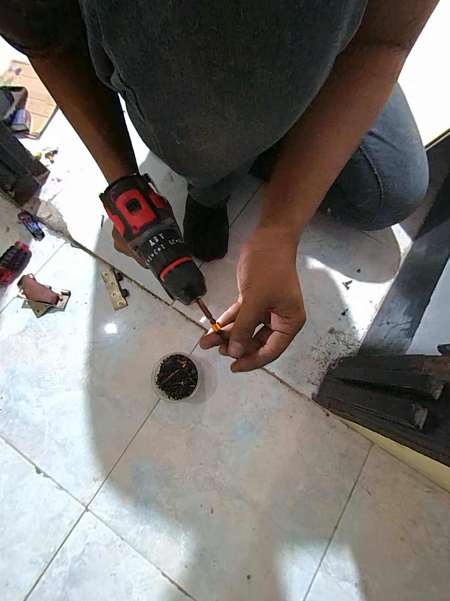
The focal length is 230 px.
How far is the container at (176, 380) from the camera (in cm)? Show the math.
Edge pixels: (151, 377), (201, 377)
True size ≈ 9.9 cm
Size in the image = 201 − 151 = 50 px
Depth = focal length × true size ÷ size in the image = 230 × 9.9 ÷ 50 = 45.5 cm
